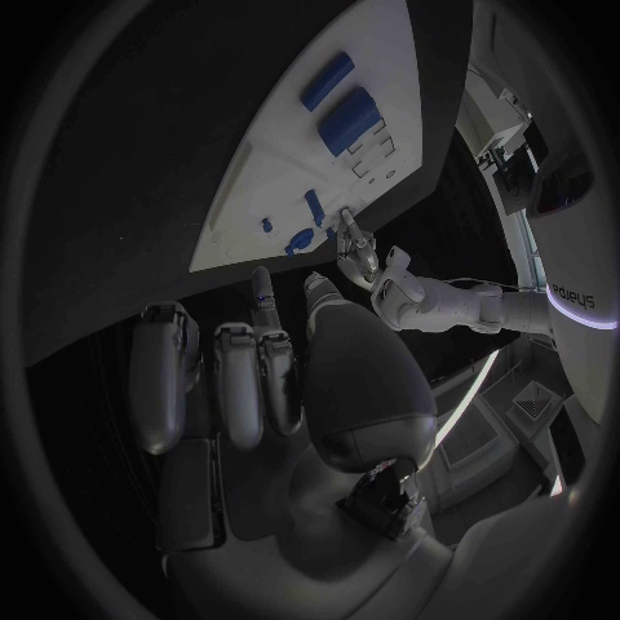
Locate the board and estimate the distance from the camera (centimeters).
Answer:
[284,169], 17.2 centimeters

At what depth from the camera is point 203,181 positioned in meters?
0.15

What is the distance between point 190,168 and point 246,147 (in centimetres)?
5.7

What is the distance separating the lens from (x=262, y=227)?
10.04 inches

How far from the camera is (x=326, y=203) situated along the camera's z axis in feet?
1.01

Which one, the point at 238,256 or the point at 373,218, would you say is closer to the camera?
the point at 238,256

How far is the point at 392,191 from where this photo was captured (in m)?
0.40

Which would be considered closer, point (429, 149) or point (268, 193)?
point (268, 193)

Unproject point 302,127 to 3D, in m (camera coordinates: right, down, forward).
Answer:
(-0.003, -0.149, 0.140)

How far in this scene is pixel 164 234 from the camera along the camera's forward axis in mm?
169

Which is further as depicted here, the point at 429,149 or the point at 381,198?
the point at 381,198

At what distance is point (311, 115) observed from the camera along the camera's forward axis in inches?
5.17

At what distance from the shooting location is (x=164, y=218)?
0.499 ft

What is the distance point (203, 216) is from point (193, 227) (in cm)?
2.1

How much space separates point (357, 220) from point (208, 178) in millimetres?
450

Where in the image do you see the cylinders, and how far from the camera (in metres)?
[348,120], 0.128 metres

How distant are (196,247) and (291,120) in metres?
0.19

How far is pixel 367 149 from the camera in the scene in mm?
187

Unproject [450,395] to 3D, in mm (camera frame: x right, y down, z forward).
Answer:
(2026, 978, 1809)
